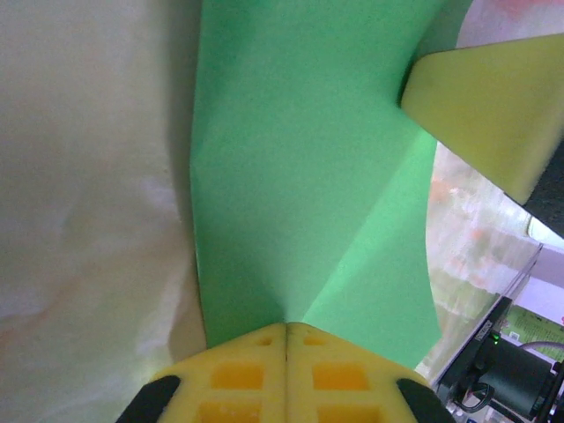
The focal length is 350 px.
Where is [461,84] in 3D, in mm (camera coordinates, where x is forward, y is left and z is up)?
(80, -42, 30)

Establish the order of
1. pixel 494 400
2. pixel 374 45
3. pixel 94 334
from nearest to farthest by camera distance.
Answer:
pixel 94 334
pixel 374 45
pixel 494 400

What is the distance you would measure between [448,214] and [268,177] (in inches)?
4.80

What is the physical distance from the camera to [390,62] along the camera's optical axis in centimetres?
8.5

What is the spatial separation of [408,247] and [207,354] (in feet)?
0.28

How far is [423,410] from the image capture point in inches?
2.11

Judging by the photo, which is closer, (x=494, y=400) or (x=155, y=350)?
(x=155, y=350)

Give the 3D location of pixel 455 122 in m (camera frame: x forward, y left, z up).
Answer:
(0.082, -0.041, 0.021)

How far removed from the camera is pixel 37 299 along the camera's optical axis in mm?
47

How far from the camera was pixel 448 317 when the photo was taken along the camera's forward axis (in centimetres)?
24.4

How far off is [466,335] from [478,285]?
0.08m

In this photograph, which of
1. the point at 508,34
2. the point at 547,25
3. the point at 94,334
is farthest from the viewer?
the point at 547,25

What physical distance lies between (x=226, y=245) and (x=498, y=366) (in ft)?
1.30

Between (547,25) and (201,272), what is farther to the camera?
(547,25)

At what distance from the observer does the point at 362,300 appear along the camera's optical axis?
11.8cm

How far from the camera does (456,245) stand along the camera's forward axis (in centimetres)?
19.0

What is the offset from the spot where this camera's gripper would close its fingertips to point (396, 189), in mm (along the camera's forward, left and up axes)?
(13, -35, 36)

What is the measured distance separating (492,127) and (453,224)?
10.8 cm

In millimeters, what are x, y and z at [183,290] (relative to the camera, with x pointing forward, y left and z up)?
(64, 18, -15)

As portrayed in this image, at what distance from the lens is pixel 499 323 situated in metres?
0.42

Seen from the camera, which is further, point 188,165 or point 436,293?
point 436,293

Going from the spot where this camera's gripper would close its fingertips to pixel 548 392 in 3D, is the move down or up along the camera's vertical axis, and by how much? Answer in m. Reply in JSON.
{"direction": "down", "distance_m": 0.144}

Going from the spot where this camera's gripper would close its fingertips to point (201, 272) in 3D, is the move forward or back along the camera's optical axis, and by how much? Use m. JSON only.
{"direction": "back", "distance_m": 0.029}

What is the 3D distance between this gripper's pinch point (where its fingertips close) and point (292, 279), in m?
0.01

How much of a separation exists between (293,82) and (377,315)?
0.10 metres

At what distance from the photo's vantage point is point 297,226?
82 millimetres

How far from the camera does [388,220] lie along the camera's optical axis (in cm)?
11.2
